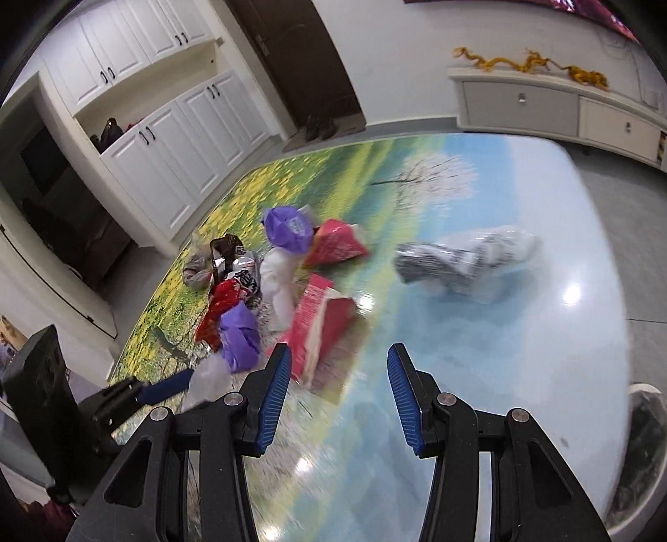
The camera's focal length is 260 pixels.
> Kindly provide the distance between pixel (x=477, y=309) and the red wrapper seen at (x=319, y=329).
10.5 centimetres
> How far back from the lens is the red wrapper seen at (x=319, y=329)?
16.3 centimetres
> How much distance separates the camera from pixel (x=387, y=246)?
21.6 centimetres
